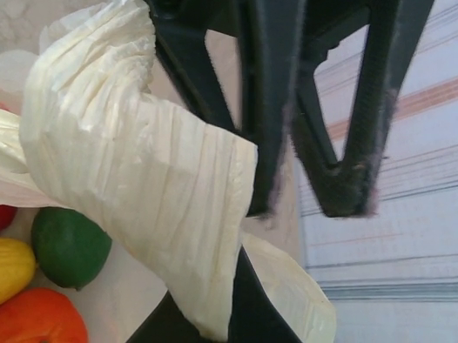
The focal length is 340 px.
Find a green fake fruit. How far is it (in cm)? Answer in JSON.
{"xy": [71, 247], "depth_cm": 26.7}
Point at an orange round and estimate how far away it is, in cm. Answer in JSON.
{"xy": [38, 316], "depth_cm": 22.9}
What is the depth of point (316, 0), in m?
0.12
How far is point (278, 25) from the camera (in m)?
0.07
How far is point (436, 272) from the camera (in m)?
0.44
